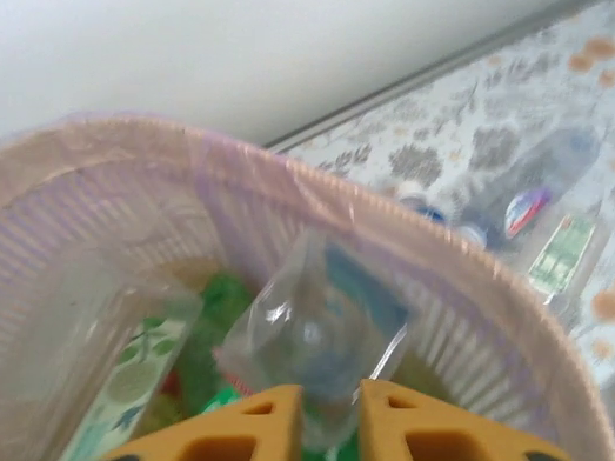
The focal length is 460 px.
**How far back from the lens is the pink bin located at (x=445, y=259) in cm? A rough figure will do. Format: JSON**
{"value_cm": 15}

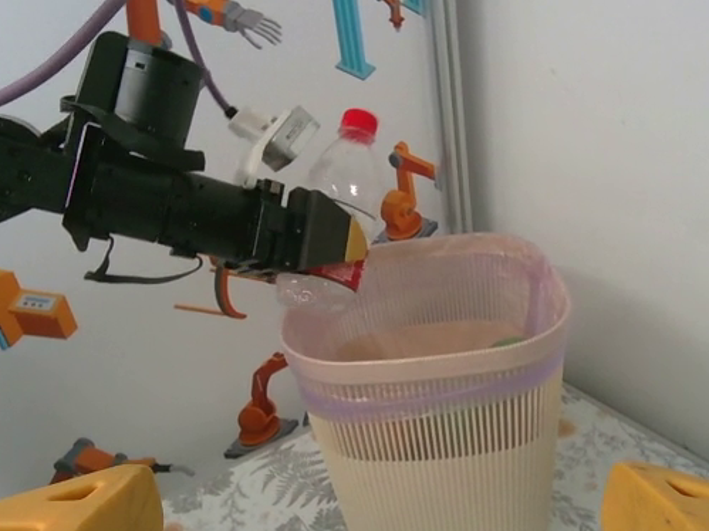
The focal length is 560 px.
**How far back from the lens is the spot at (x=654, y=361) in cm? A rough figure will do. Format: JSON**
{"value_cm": 72}

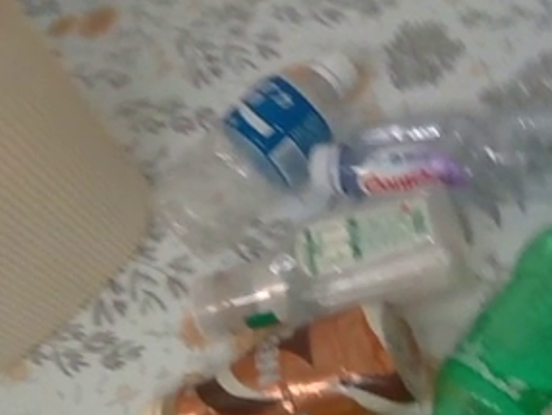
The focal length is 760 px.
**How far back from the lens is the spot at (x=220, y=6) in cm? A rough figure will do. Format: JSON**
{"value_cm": 64}

